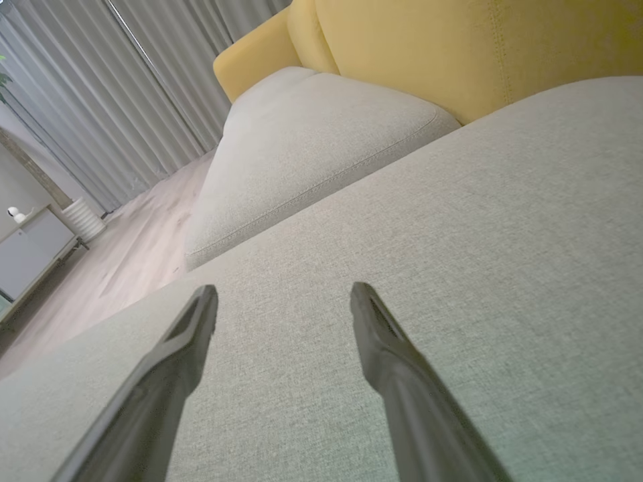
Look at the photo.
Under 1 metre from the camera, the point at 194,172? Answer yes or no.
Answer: No.
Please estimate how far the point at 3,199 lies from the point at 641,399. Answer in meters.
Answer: 3.61 metres
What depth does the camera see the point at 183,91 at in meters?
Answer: The point at 183,91 sits about 3.28 metres away.
